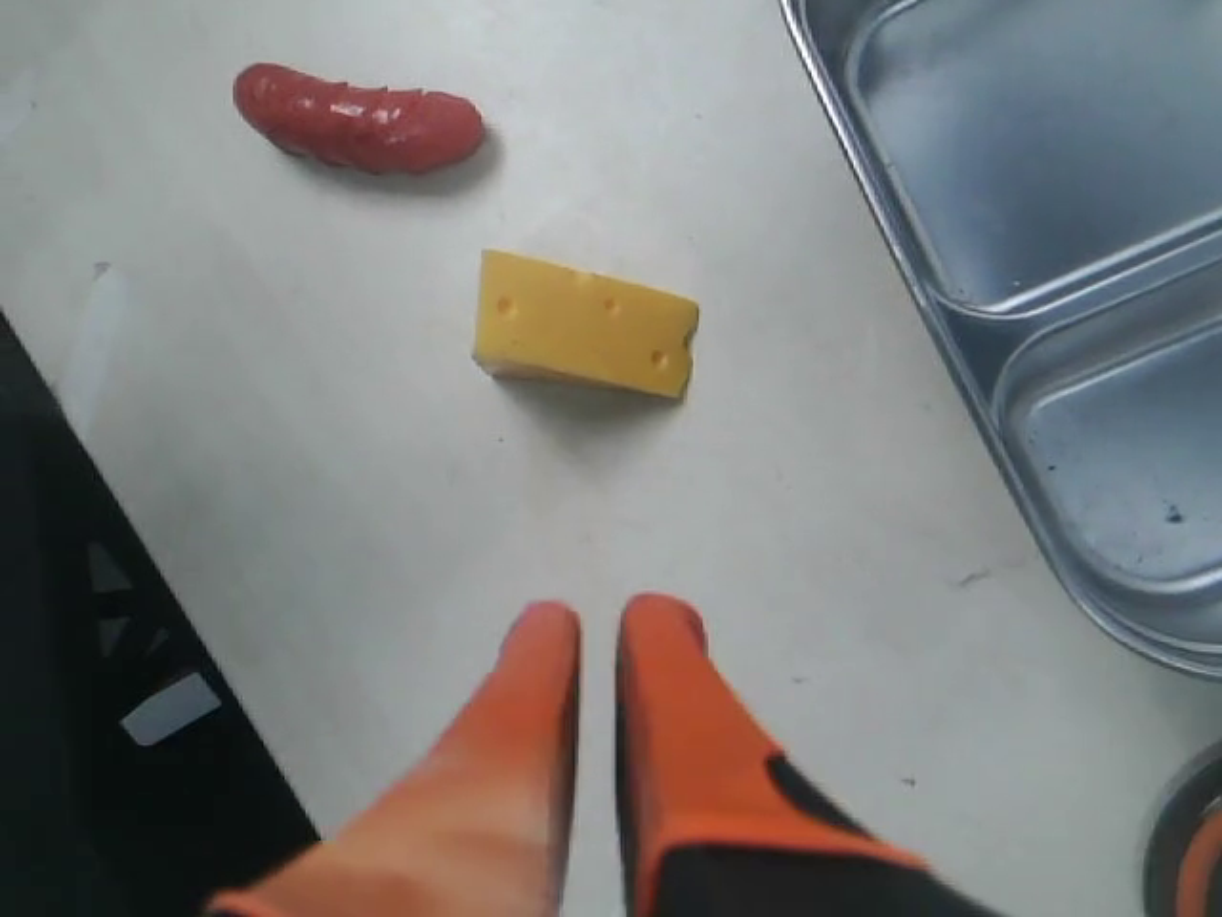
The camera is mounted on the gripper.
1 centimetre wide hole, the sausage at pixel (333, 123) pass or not No.
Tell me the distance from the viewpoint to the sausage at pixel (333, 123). Maybe 32.7 centimetres.
